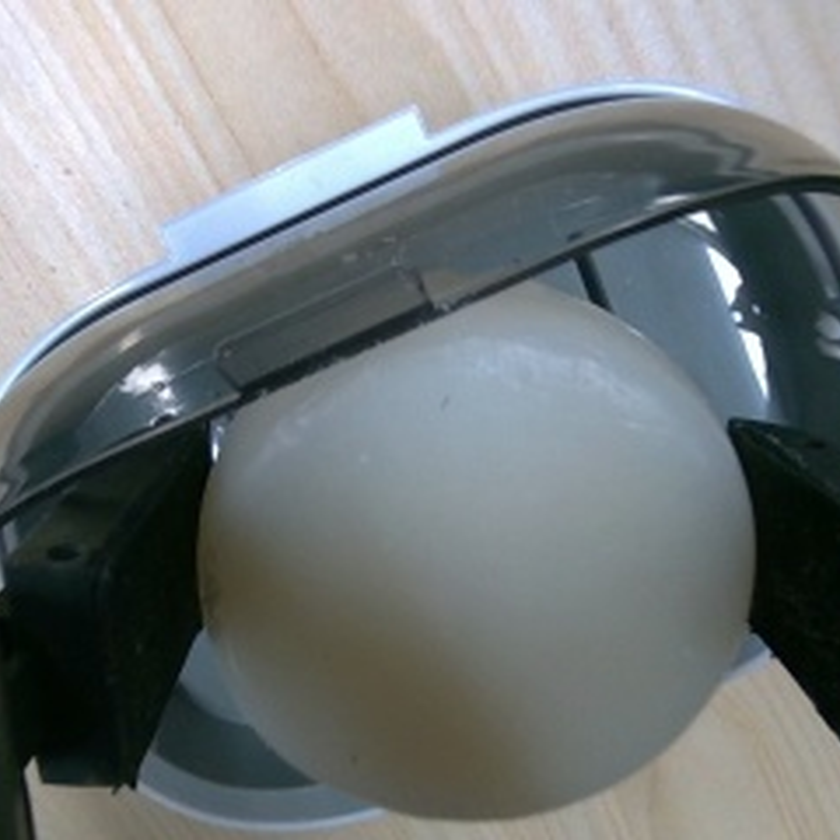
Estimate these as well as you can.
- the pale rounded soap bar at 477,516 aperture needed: 5.9 centimeters.
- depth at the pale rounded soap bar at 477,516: 7.6 centimeters.
